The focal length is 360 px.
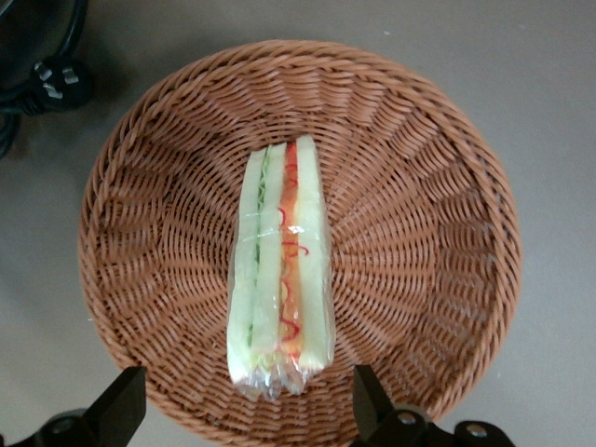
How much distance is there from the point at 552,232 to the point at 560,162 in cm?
5.2

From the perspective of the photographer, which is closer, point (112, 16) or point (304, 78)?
point (304, 78)

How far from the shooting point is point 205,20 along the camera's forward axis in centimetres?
26.1

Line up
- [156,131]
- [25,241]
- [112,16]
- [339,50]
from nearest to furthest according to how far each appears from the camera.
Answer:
[339,50]
[156,131]
[112,16]
[25,241]

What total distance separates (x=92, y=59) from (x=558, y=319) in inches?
16.35

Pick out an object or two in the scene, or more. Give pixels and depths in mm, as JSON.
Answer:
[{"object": "basket", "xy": [437, 168], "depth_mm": 244}]

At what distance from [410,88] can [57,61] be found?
231 millimetres

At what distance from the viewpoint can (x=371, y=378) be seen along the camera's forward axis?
128mm

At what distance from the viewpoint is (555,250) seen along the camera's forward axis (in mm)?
276

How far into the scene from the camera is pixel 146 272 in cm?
27.1

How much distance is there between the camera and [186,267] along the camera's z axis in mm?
282

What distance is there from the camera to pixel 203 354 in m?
0.29

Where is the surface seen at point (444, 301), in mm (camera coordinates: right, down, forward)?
(108, 55, 270)

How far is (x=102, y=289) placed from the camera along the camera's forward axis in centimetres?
24.7

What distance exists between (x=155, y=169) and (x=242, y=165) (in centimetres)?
6.1

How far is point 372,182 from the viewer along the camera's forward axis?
0.26 m

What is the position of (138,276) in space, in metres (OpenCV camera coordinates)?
(-0.120, 0.035, 0.266)

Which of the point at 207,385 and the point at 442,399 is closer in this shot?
the point at 442,399
